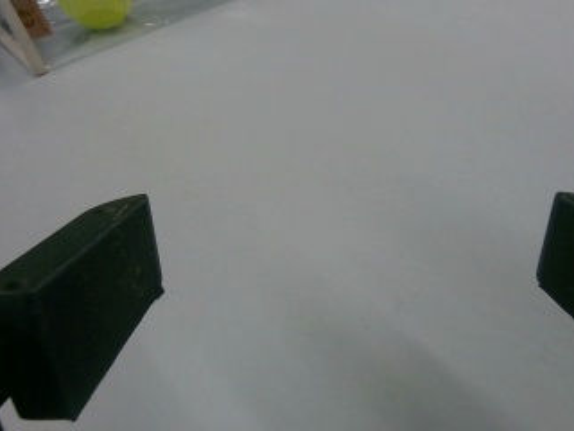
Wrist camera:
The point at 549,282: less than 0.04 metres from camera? Nope
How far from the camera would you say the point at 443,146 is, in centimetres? ~20.6 centimetres
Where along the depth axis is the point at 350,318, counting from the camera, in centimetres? ~14.9 centimetres
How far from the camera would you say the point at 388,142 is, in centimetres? ~21.7 centimetres
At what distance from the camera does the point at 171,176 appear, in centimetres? ~23.1 centimetres
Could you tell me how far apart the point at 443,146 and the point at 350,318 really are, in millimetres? ~114 millimetres
